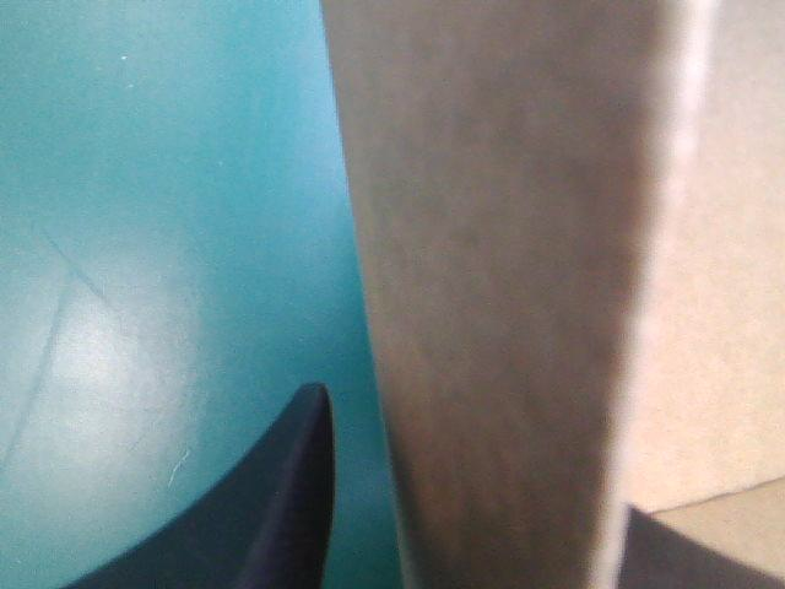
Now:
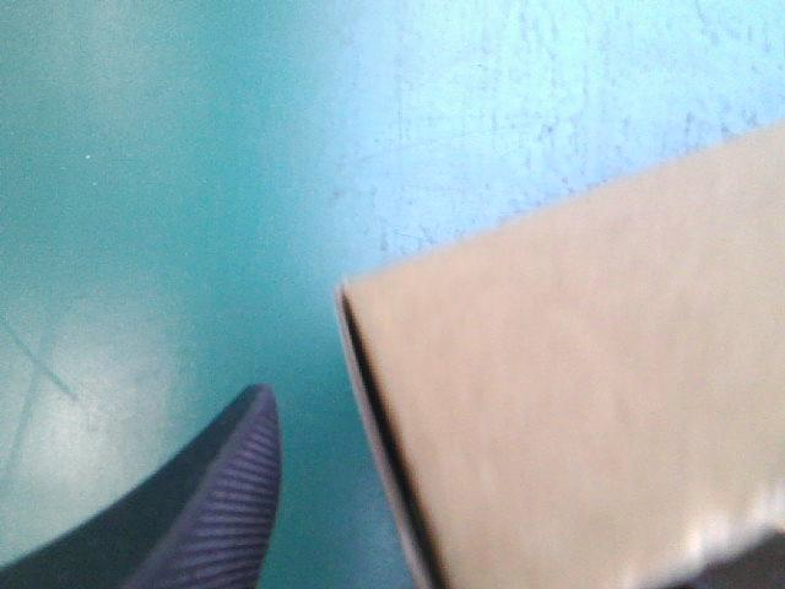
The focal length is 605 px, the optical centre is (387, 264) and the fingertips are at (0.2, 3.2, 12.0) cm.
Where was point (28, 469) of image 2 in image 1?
[63, 368]
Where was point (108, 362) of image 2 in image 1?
[139, 268]
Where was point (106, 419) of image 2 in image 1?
[138, 324]
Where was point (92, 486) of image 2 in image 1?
[125, 388]
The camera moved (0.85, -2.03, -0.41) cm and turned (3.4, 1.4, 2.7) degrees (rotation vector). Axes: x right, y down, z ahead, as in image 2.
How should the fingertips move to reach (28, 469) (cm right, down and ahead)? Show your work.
In image 1: (63, 368)
Lens distortion: small
Corrected for the turn = (63, 368) rotated by (-3.4, -1.4, -2.7) degrees = (46, 423)
Parallax in y = 423 - 469 = -46 px
Pixels from centre = 423 - 264 = 159 px
Depth = (focal length * move down - pixels from centre * move ahead) / parallax = (605 * (-2.03) - 159 * (-0.41)) / (-46) = (-1228.15 - (-65.19)) / (-46) = -1162.96 / (-46) = 25.3 cm
Right of the camera ~ -14.8 cm
Down from the camera ~ 8.4 cm
From the fingertips = (right, down, depth) - fingertips = (-14.8, 8.4, 25.3) - (0.2, 3.2, 12.0) = (-15.0, 5.2, 13.3) cm
Between the fingers? no
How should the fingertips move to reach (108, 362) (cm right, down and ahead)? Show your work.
In image 1: (139, 268)
Lens distortion: small
Corrected for the turn = (139, 268) rotated by (-3.4, -1.4, -2.7) degrees = (122, 316)
Parallax in y = 316 - 362 = -46 px
Pixels from centre = 316 - 264 = 52 px
Depth = (focal length * move down - pixels from centre * move ahead) / parallax = (605 * (-2.03) - 52 * (-0.41)) / (-46) = (-1228.15 - (-21.32)) / (-46) = -1206.83 / (-46) = 26.2 cm
Right of the camera = (x - centre x) * depth / focal length = (108 - 387) * 26.2 / 605 = -12.1 cm
Down from the camera = (y - centre y) * depth / focal length = (362 - 264) * 26.2 / 605 = 4.2 cm
From the fingertips = (right, down, depth) - fingertips = (-12.1, 4.2, 26.2) - (0.2, 3.2, 12.0) = (-12.3, 1.0, 14.2) cm
Between the fingers? no
